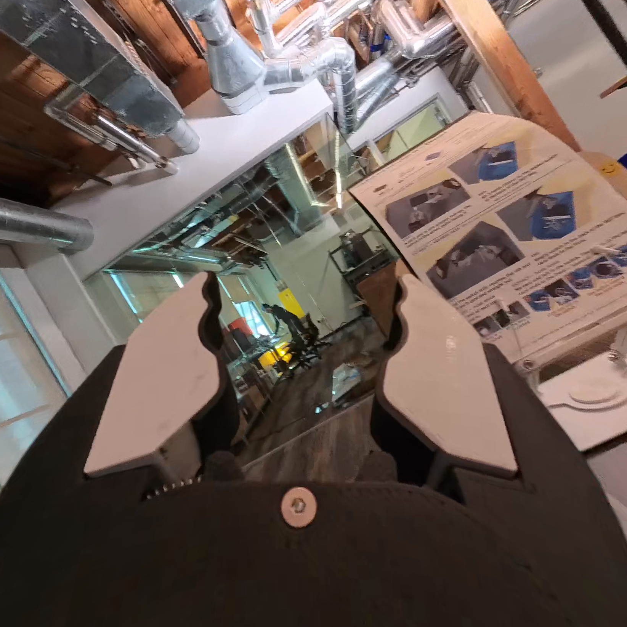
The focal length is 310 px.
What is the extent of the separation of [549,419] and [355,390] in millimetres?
3054

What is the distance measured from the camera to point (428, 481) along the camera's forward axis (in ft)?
0.222

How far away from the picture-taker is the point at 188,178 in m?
2.754

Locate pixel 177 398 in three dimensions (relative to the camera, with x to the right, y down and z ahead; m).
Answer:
(-0.032, 0.019, 0.073)

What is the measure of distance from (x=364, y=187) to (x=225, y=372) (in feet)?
1.911

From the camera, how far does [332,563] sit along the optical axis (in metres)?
0.047

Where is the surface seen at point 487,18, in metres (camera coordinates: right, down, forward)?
(1.395, -2.402, 2.344)

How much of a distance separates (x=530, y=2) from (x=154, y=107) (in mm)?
4961

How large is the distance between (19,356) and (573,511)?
357.5 cm

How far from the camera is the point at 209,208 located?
369.4cm

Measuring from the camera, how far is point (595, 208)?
1.384 ft

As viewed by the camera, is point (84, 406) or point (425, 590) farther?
point (84, 406)

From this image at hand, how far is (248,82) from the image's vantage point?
7.547ft

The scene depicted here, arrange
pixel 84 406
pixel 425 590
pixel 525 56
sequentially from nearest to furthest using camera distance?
pixel 425 590, pixel 84 406, pixel 525 56

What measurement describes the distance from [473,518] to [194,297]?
94mm

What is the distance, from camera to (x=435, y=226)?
479mm

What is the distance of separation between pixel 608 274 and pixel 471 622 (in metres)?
0.519

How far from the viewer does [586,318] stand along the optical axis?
0.398 m

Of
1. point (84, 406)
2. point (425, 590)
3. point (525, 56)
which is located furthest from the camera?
point (525, 56)

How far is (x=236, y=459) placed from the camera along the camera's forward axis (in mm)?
3407

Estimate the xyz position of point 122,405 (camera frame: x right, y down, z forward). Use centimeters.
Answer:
(-4.4, 2.1, 7.2)

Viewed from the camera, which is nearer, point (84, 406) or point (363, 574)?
point (363, 574)
